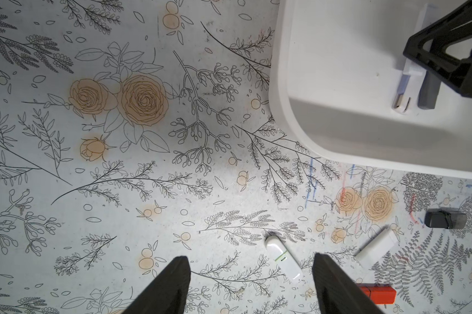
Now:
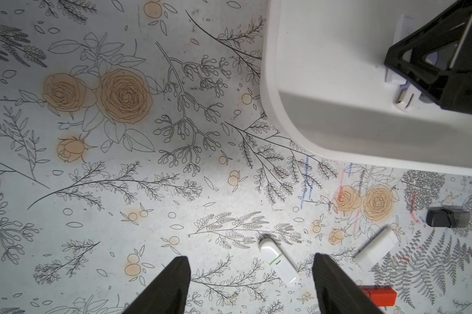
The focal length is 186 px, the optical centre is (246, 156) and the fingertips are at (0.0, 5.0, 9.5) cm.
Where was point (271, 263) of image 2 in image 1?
[276, 260]
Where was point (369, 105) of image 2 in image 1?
[369, 110]
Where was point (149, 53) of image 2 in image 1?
[166, 61]
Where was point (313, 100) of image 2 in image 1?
[318, 105]
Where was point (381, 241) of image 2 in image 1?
[381, 240]
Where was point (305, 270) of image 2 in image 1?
[308, 267]
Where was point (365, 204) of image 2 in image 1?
[366, 205]
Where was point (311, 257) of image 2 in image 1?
[313, 255]
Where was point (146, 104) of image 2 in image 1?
[162, 107]
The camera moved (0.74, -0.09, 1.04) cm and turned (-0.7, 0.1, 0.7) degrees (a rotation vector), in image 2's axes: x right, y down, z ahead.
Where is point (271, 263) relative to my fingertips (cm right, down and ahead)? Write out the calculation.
Match in image 1: (276, 260)
Lens distortion: small
Corrected for the turn = (276, 260) rotated by (0.7, -0.1, -0.7) degrees = (277, 257)
Shift in x = 277 - 271 = 6 px, too small to triangulate
Depth ≈ 18.1 cm
Right of the camera ≈ 2.4 cm
Down from the camera ≈ 9.8 cm
Offset = (right, down, depth) - fingertips = (2.4, 9.8, 18.1) - (0.0, 5.0, 9.5) = (2.4, 4.8, 8.6) cm
Would closing now pinch that exact spot? no
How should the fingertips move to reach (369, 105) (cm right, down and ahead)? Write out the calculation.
Match in image 1: (369, 110)
Lens distortion: small
Corrected for the turn = (369, 110) rotated by (0.7, -0.1, -0.7) degrees = (368, 106)
Shift in x = 368 - 369 = -1 px, too small to triangulate
Depth ≈ 17.7 cm
Right of the camera ≈ 11.6 cm
Down from the camera ≈ -4.5 cm
Offset = (right, down, depth) - fingertips = (11.6, -4.5, 17.7) - (0.0, 5.0, 9.5) = (11.6, -9.5, 8.2) cm
Would closing now pinch that exact spot? no
